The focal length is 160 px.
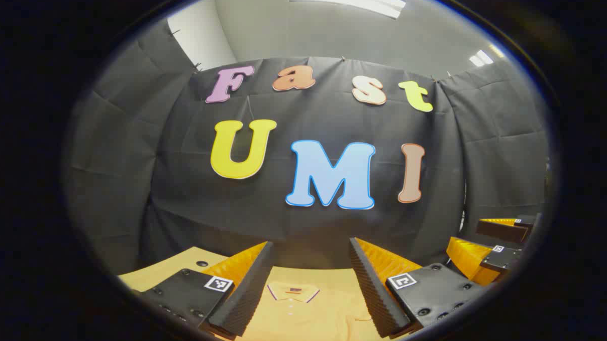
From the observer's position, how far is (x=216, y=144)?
488 millimetres

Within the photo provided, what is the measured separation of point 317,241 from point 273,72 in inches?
27.80

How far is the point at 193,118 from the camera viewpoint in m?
0.503

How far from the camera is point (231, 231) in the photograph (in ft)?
1.557

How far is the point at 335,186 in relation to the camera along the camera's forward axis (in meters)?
0.469

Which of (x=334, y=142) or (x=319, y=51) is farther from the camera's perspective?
(x=319, y=51)

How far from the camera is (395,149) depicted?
469mm

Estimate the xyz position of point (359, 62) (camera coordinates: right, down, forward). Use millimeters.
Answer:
(226, -519, 498)

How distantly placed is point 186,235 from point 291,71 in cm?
84.8

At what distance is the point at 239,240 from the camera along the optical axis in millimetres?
472

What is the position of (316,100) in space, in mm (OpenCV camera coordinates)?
(40, -263, 486)

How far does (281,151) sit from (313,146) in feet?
0.325

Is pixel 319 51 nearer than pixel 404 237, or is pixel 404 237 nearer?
pixel 404 237

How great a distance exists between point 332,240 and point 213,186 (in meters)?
0.443

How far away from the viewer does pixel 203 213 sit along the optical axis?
1.581 ft

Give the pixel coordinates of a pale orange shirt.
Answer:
(310, 312)

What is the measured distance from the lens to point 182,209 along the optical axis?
48.5cm
